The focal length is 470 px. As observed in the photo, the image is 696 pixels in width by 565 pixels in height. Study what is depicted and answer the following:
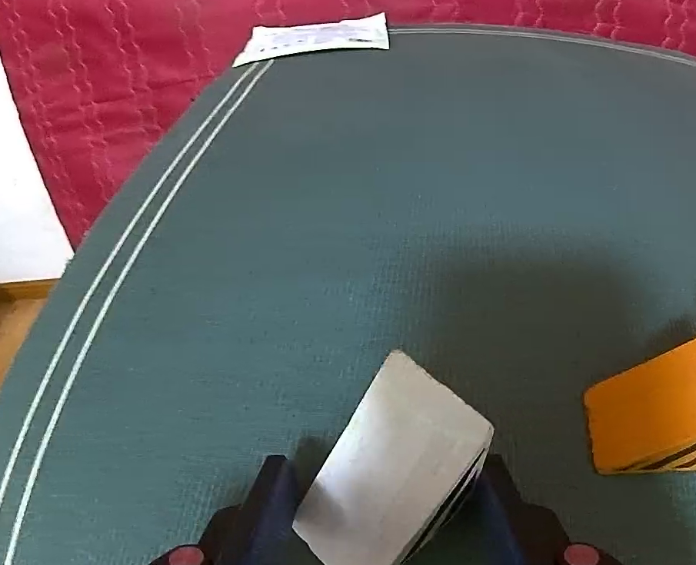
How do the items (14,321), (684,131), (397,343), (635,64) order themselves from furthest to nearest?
(14,321) > (635,64) > (684,131) > (397,343)

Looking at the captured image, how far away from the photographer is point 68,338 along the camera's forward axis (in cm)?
18.1

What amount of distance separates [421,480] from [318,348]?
73mm

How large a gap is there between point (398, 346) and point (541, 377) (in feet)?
0.160

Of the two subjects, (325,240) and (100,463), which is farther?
(325,240)

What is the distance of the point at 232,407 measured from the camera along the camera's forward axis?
148 mm

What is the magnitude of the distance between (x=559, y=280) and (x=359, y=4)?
17.86 inches

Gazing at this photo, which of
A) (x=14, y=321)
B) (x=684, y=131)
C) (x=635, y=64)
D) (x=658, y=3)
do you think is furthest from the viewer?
(x=14, y=321)

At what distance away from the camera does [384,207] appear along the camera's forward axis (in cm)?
21.6

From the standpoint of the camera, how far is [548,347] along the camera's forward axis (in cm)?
15.0

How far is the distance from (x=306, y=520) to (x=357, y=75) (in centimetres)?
33.3

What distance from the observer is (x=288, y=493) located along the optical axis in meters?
0.108

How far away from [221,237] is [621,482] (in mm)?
189

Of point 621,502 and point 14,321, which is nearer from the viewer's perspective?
point 621,502

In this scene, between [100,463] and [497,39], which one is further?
[497,39]

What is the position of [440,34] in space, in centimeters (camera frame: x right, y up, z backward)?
(8.8, 25.7, -43.3)

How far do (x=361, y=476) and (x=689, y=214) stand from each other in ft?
0.698

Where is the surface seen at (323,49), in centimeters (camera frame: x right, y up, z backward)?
(-2.7, 22.4, -41.6)

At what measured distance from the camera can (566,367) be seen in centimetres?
14.3

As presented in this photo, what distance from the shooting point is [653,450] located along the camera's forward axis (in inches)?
4.07

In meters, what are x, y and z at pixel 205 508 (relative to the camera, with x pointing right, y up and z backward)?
(-0.043, -0.064, -0.123)

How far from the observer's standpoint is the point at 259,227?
216 mm

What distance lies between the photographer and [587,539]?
4.00 inches
